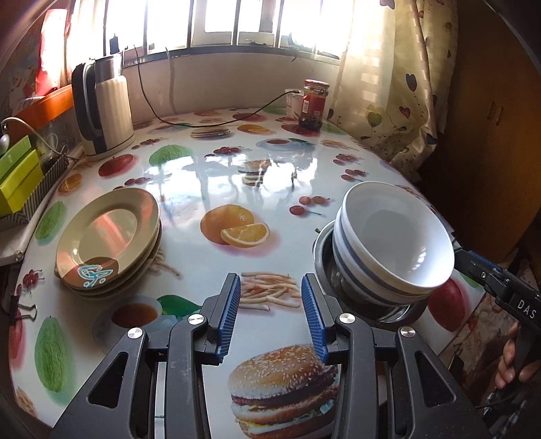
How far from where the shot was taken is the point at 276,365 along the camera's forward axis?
0.462ft

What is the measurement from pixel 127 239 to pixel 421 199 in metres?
0.483

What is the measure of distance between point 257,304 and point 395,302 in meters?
0.117

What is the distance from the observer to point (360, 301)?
0.144 meters

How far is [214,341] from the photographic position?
6.9 cm

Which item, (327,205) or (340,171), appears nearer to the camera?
(327,205)

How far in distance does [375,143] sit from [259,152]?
17.47 inches

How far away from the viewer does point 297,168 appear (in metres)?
0.349

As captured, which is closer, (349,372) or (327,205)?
(349,372)

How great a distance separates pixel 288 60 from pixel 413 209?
2.129ft

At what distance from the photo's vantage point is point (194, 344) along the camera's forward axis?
0.065 metres

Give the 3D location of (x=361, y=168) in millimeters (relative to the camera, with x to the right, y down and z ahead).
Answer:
(187, -119, 381)

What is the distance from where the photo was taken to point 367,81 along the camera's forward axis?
480 millimetres

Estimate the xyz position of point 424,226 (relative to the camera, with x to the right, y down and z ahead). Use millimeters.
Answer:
(150, 0, 159)

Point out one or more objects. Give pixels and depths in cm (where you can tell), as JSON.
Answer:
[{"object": "steel dish", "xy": [389, 312], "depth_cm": 14.2}, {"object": "kettle", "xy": [105, 111]}, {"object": "red-lidded jar", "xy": [313, 105], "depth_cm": 45.3}]

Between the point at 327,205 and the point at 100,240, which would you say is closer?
the point at 100,240

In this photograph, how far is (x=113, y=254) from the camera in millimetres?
167

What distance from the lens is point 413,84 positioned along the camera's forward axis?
0.425 m
